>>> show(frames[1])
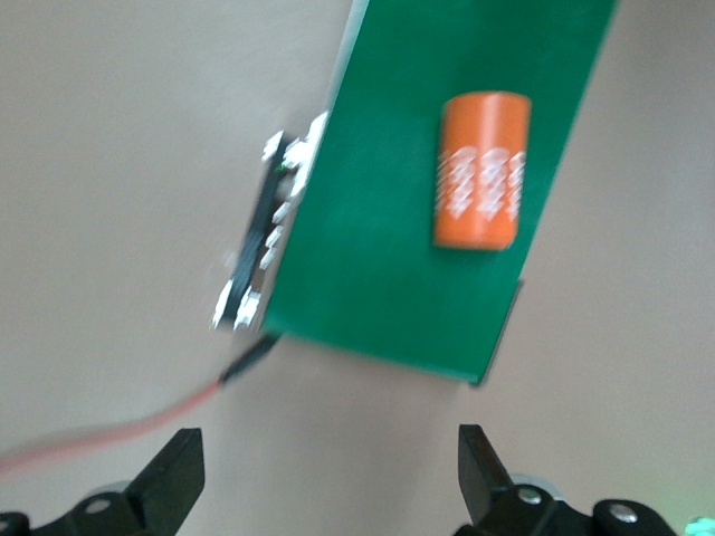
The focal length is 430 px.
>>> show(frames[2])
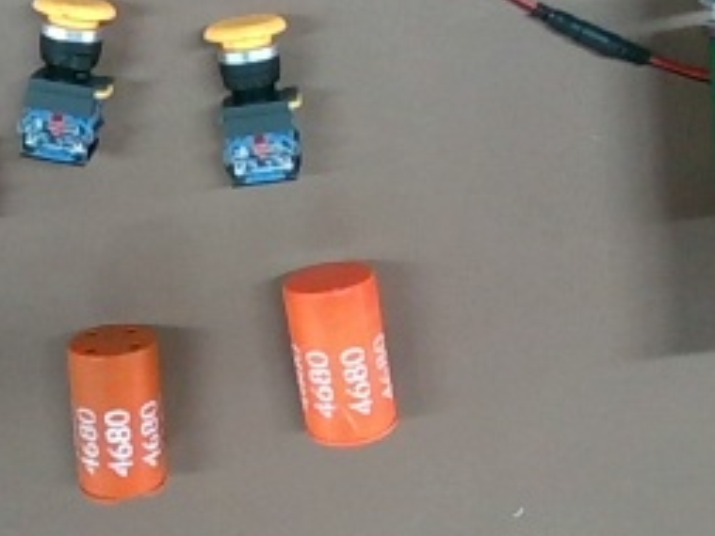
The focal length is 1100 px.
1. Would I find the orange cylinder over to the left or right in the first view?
right
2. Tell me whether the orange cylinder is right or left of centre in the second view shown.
left
